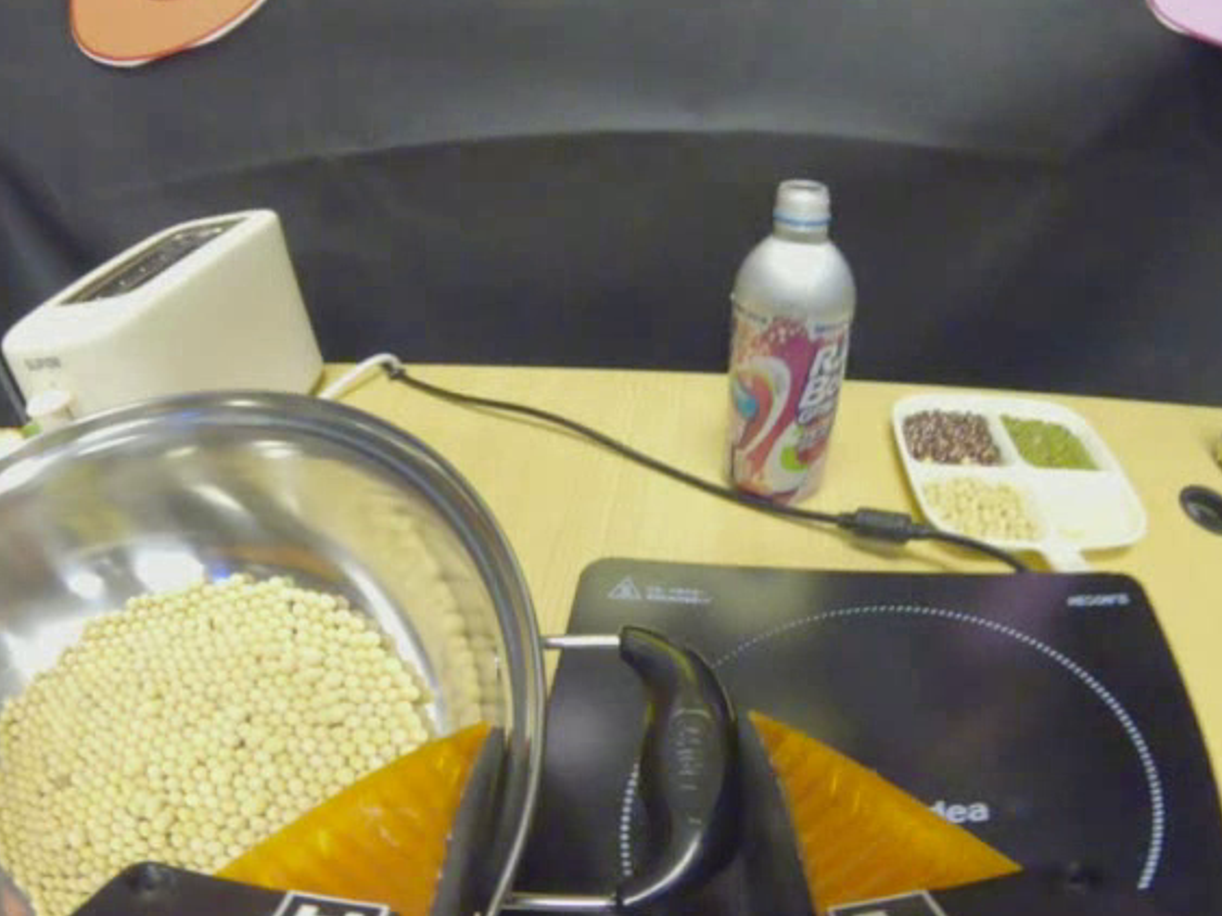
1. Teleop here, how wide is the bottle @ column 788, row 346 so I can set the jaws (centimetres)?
6.5 centimetres
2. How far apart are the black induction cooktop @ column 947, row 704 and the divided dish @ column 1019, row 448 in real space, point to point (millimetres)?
269 millimetres
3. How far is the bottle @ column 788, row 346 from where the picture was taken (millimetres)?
344 millimetres
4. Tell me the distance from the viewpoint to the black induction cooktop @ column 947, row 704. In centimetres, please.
22.5 centimetres
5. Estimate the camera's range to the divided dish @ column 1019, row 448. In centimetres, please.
41.5 centimetres
